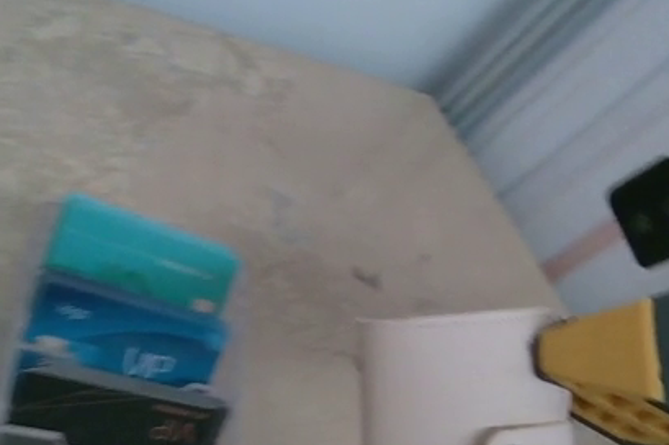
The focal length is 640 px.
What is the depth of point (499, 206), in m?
0.755
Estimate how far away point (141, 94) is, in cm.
46.4
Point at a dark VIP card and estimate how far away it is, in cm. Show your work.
Location: (115, 414)
Edge pixels: (11, 395), (215, 434)
Size in the image = sqrt((215 - 11)**2 + (434 - 395)**2) = 208 px
True size ~ 8.9 cm
Distance = focal length * true size / size in the image = 640 * 8.9 / 208 = 27.4 cm
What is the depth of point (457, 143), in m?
0.781
